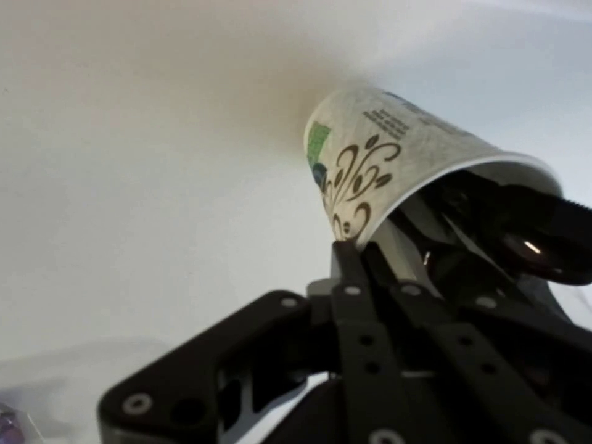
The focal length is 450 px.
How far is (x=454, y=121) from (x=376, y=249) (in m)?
0.170

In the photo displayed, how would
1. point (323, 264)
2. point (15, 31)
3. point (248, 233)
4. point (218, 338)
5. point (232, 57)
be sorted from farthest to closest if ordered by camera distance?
1. point (323, 264)
2. point (248, 233)
3. point (232, 57)
4. point (15, 31)
5. point (218, 338)

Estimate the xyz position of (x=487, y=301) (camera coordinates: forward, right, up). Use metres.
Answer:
(0.122, 0.050, -0.021)

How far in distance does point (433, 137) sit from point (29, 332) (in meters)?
0.263

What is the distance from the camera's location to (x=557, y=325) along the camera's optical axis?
0.374ft

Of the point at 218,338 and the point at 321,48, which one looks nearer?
the point at 218,338

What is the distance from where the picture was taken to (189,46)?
22.1 cm

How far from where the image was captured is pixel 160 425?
3.19 inches

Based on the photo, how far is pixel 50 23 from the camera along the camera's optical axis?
0.649 ft

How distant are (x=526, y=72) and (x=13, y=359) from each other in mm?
375

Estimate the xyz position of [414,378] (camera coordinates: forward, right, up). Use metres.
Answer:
(0.097, 0.025, -0.033)

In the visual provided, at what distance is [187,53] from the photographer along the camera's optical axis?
223mm

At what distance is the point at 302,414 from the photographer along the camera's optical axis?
0.086m

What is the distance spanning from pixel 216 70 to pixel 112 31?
5.2cm

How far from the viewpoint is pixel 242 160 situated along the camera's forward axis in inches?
10.30

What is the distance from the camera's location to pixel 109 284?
0.276m

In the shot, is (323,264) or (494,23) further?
(323,264)

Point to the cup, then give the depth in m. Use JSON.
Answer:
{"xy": [391, 155], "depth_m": 0.171}
